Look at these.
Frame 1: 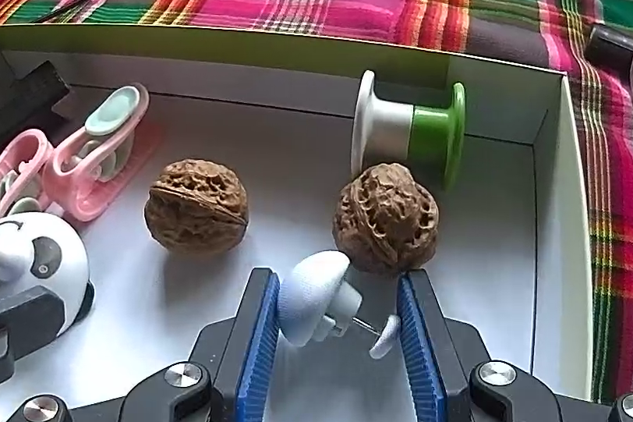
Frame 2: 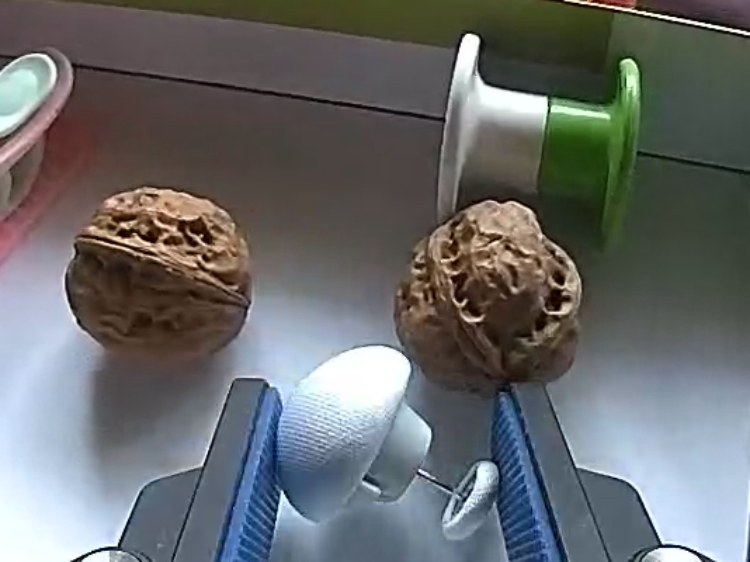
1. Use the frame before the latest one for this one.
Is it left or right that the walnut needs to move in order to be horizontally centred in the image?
right
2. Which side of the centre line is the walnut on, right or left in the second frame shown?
right
